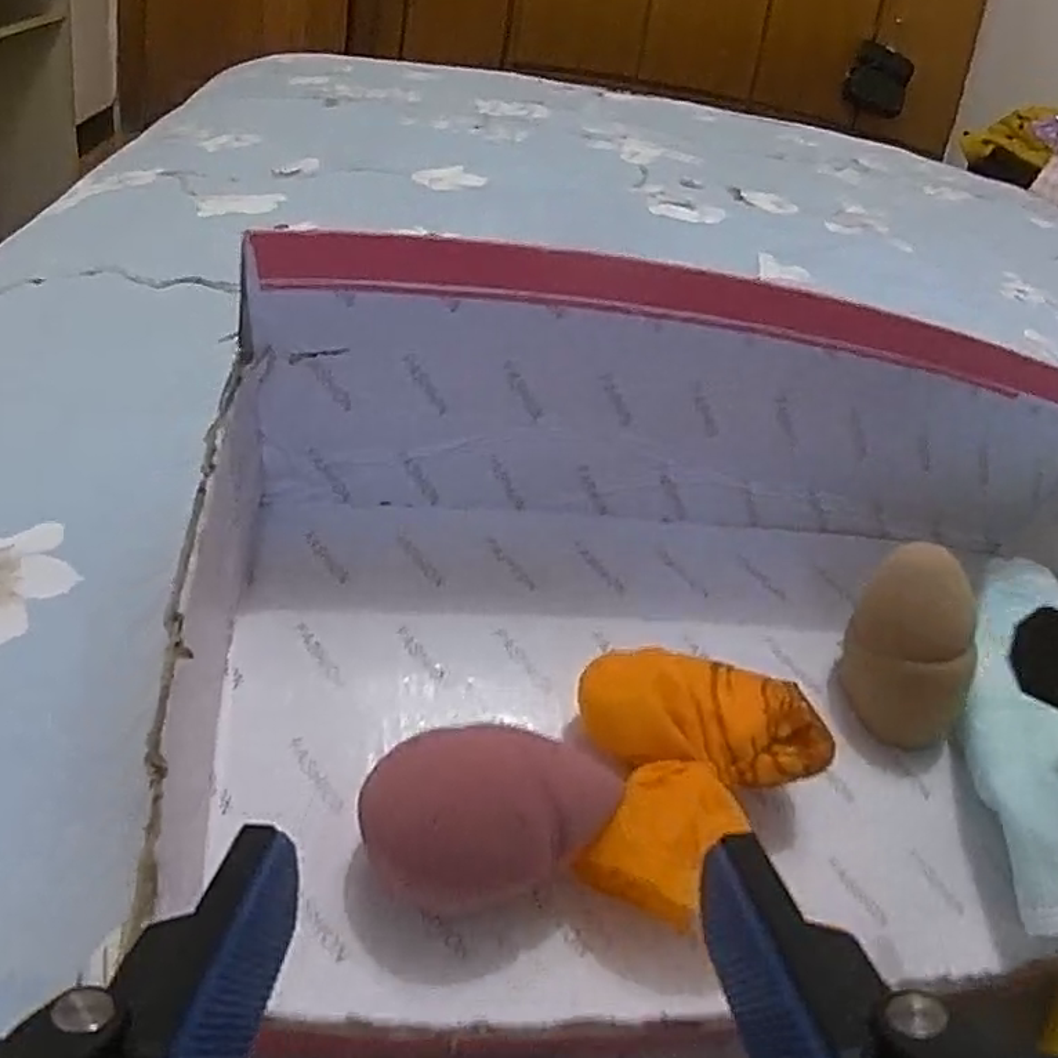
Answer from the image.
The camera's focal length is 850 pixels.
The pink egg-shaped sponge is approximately 1.4 inches in width.
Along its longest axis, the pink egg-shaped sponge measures 2.0 inches.
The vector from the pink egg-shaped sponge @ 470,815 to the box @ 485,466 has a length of 4.9 inches.
